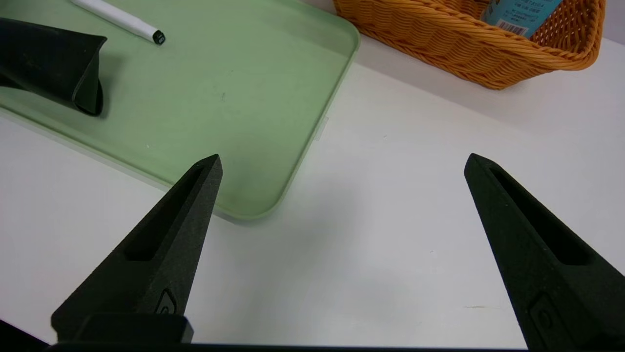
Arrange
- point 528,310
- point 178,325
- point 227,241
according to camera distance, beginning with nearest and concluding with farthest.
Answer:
1. point 178,325
2. point 528,310
3. point 227,241

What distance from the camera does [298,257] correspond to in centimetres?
28.0

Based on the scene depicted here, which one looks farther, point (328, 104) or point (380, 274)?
point (328, 104)

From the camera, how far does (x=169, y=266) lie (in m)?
0.073

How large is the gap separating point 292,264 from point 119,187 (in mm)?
173

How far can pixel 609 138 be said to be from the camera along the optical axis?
363 mm

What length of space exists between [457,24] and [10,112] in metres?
0.432

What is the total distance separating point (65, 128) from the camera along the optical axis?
304 millimetres

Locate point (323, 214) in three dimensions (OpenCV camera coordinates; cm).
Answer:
(0.8, 3.4, 29.7)

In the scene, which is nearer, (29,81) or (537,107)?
(29,81)

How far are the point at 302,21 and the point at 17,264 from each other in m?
0.366

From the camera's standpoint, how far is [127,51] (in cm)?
34.2

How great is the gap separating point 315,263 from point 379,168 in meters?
0.114

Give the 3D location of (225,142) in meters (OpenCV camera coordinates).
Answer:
(-0.089, -0.036, 0.313)

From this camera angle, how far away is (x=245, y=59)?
0.352 metres

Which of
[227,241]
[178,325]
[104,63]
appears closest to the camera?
[178,325]

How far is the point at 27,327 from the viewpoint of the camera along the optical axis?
9.52 inches

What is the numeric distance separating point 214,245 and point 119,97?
0.606 ft

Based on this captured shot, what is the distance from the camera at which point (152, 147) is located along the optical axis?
30.4cm

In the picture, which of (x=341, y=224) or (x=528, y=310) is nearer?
(x=528, y=310)

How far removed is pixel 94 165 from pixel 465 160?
14.40 inches

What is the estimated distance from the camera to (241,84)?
0.340 meters

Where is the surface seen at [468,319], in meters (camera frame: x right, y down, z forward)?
(0.133, 0.122, 0.273)
